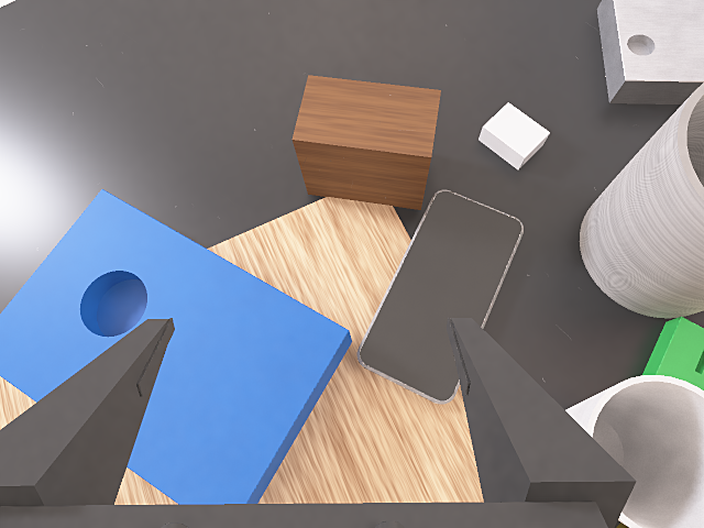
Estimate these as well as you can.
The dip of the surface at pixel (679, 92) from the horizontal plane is 90°.
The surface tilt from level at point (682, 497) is 83°.
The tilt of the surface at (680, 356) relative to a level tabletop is 0°.
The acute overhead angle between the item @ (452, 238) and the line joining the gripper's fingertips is 63°.
